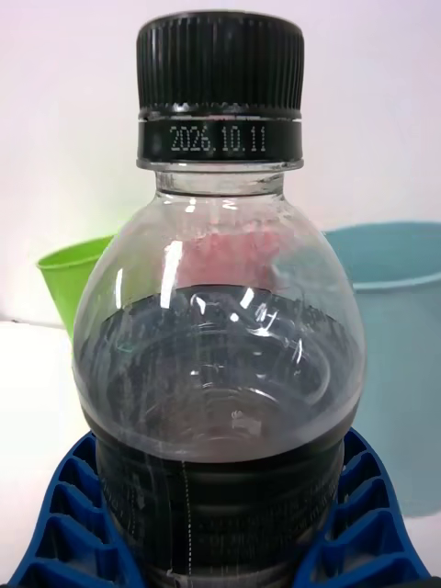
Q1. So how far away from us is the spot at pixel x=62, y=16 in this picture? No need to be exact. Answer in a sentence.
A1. Seen from the camera, the spot at pixel x=62, y=16 lies at a depth of 50 centimetres.

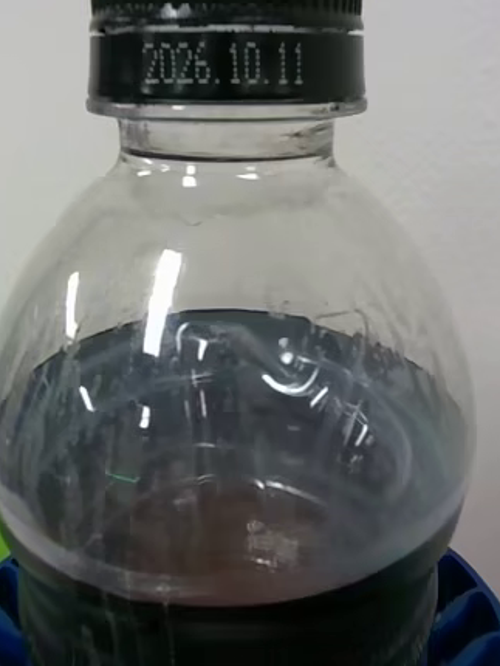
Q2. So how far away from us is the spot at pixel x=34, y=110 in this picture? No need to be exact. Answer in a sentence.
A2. Seen from the camera, the spot at pixel x=34, y=110 lies at a depth of 25 centimetres.

